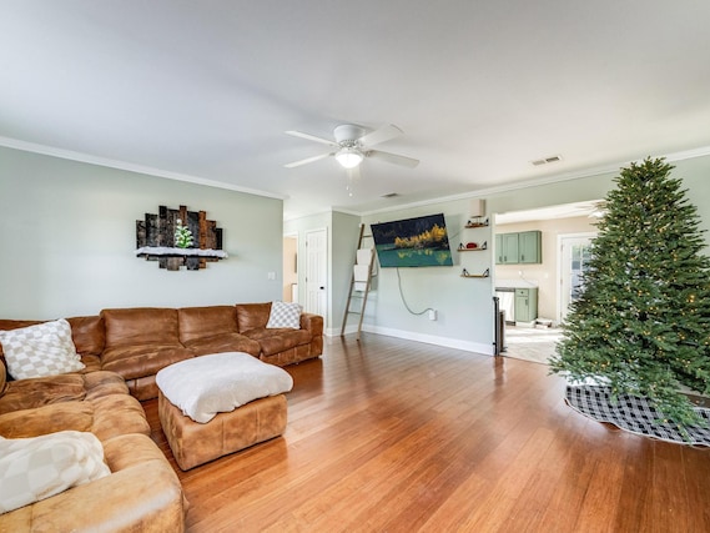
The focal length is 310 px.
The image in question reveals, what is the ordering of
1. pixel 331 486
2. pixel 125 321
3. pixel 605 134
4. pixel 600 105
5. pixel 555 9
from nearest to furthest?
pixel 555 9 → pixel 331 486 → pixel 600 105 → pixel 605 134 → pixel 125 321

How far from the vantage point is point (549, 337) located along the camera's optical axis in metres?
5.61

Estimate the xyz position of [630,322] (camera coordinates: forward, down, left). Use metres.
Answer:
(2.58, 0.47, -2.29)

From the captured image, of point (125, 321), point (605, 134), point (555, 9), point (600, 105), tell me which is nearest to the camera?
point (555, 9)

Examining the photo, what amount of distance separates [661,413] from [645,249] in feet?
4.27

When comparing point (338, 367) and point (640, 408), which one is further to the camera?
point (338, 367)

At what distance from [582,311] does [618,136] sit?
5.35 ft

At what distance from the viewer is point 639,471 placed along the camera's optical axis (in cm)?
194

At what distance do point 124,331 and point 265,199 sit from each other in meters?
2.61

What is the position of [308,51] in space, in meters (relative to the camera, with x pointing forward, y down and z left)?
(1.80, -1.23, 0.26)

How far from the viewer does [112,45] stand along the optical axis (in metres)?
1.78

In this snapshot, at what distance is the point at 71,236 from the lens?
3.44 meters

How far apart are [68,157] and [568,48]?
4.60 m

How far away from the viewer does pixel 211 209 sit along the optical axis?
175 inches

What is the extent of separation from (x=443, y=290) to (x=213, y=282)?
3611 mm

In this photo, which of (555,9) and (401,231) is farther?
(401,231)

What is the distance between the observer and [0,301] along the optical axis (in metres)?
3.07

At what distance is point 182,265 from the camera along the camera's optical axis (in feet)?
13.6

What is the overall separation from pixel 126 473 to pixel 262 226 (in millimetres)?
4180

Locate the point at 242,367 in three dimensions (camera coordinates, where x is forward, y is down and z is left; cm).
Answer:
(235, 76, 84)

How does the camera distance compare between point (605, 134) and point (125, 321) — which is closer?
point (605, 134)

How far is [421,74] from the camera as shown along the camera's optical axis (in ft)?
6.55

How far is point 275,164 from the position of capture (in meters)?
3.66
